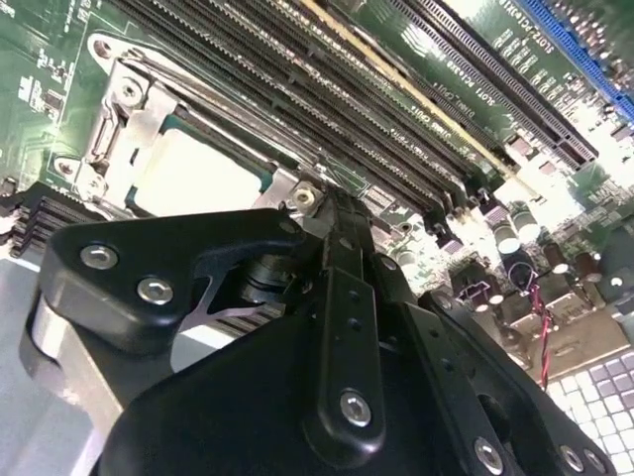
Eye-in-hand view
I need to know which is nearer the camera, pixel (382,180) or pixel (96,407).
pixel (96,407)
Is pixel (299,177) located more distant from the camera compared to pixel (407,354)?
yes
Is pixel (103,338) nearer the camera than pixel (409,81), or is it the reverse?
pixel (103,338)
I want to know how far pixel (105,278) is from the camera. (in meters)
0.067m
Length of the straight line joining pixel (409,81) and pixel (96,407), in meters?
0.117m
